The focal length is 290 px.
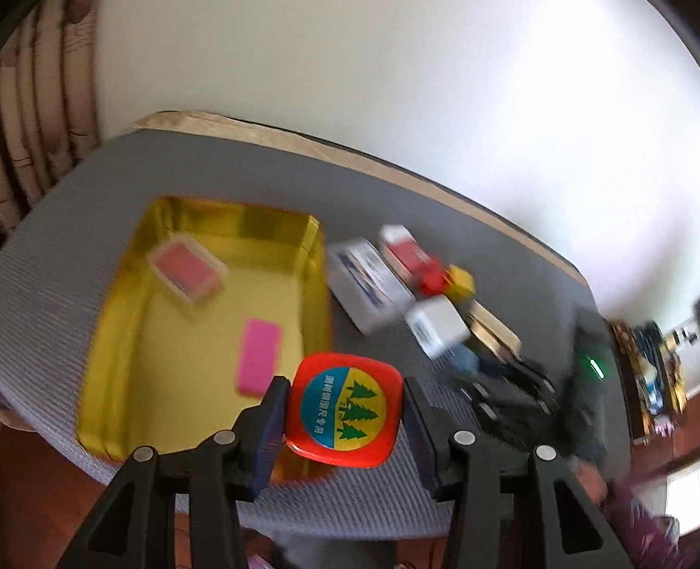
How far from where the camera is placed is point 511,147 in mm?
464

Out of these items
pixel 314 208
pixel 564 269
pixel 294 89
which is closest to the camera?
pixel 314 208

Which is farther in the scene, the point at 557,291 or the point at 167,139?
the point at 557,291

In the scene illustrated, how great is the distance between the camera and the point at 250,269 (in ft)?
0.885

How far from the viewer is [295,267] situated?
28.8cm

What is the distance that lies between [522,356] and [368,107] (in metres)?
0.497

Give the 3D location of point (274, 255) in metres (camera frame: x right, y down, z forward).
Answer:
(-0.078, -0.031, 0.289)

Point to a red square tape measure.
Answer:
(343, 409)

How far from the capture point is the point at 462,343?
29.8cm

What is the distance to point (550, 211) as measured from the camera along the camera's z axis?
0.548 m

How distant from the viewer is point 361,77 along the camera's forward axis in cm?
41.8

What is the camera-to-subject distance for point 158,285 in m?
0.222

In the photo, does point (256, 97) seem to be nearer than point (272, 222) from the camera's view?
No

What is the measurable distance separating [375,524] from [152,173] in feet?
1.611

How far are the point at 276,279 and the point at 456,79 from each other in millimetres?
468

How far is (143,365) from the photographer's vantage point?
181mm

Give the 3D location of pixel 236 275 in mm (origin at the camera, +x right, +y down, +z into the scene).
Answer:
(-110, -10, 261)

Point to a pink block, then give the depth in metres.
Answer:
[257,357], 0.205 metres

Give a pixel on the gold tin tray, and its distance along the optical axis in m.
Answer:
(116, 357), 0.168 m

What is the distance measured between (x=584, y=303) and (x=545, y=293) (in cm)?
20.6
